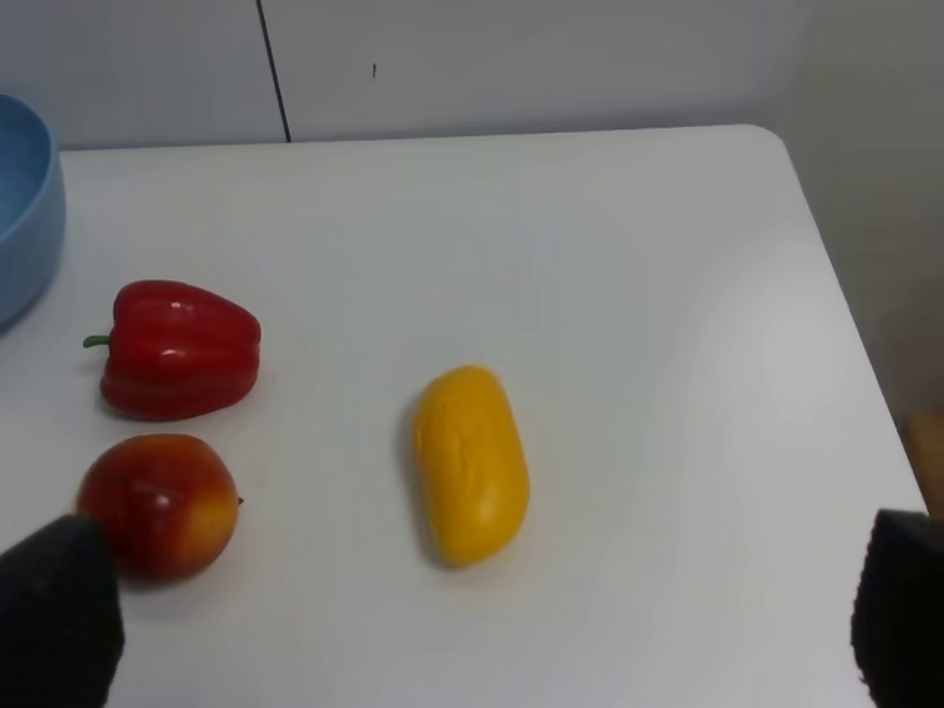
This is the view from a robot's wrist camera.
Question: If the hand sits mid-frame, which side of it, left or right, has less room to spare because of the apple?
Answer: left

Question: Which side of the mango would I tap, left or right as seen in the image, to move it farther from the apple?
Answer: left

